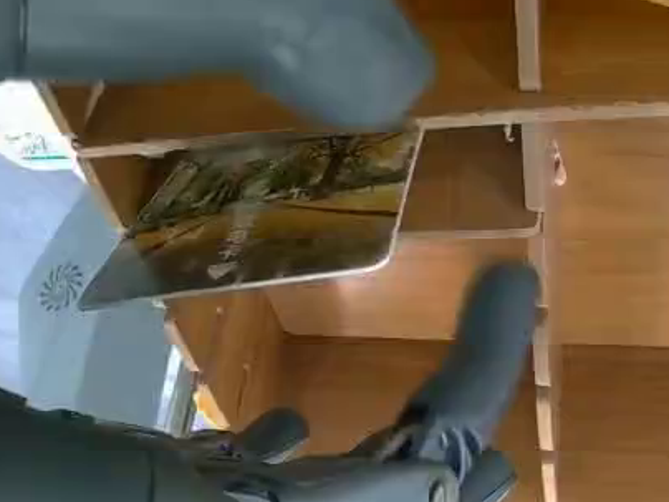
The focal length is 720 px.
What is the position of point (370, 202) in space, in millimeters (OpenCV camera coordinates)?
(6, -7, 108)

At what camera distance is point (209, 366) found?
18.5 centimetres

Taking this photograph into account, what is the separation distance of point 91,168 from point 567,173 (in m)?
0.107

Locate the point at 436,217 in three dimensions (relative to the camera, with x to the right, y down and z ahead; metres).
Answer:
(0.019, -0.006, 0.136)

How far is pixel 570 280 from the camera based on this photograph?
19.6 cm

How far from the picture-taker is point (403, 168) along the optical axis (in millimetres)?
112

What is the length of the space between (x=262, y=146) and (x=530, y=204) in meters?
0.049

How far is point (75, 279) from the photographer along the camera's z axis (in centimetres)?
122.6

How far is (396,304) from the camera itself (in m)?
0.215

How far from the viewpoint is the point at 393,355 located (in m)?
0.227

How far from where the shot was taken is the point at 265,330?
0.222 metres

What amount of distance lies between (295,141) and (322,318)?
0.109 m

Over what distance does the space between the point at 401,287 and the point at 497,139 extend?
7.6 cm

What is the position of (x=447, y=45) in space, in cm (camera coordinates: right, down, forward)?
(2.0, -3.5, 12.6)

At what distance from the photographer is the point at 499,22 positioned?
12.5cm

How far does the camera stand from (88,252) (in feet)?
4.074
